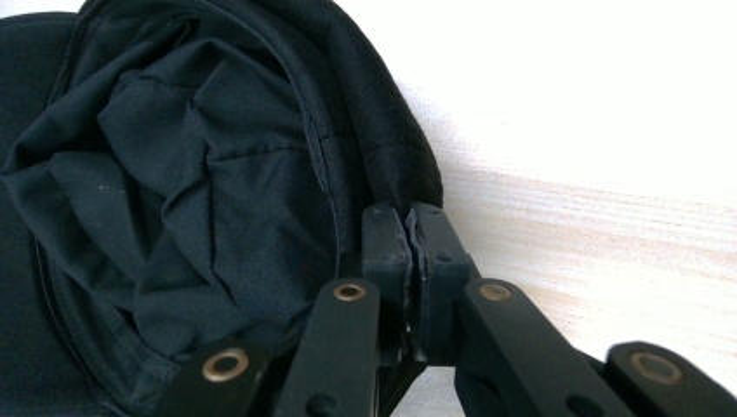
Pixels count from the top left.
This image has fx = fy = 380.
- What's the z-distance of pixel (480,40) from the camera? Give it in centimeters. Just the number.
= 17.6
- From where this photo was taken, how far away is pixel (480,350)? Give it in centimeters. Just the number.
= 6.5
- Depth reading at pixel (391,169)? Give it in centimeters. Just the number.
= 12.2
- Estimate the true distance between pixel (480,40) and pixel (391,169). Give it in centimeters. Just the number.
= 9.6
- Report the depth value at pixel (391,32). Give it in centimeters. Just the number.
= 19.0
